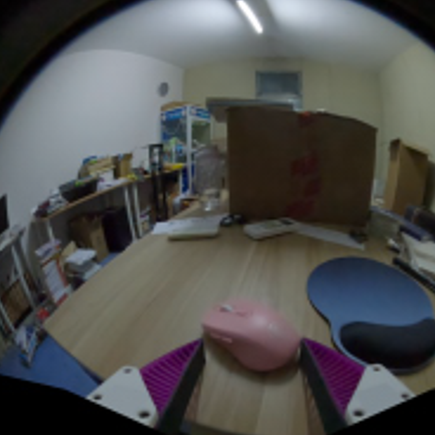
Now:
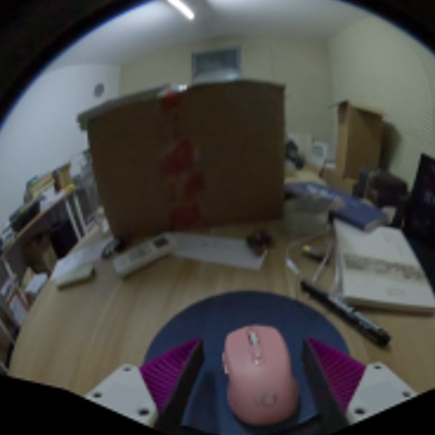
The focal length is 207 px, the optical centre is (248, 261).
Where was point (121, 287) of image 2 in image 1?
[258, 245]
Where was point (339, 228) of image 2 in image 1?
[405, 237]
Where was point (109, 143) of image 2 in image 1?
[250, 133]
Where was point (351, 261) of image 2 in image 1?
[418, 253]
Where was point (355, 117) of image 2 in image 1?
[405, 154]
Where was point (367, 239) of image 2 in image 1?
[424, 246]
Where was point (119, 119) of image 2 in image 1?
[261, 117]
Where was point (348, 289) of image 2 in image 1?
[420, 265]
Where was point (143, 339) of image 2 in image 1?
[298, 275]
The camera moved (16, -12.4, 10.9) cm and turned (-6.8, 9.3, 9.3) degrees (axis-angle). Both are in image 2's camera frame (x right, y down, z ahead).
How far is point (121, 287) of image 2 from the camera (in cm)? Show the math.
Same point in image 1: (258, 245)
Lens distortion: too large to triangulate
Depth by eye: about 30.4 cm
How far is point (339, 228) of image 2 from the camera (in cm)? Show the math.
Same point in image 1: (405, 237)
Lens distortion: too large to triangulate
Depth by eye: about 39.9 cm
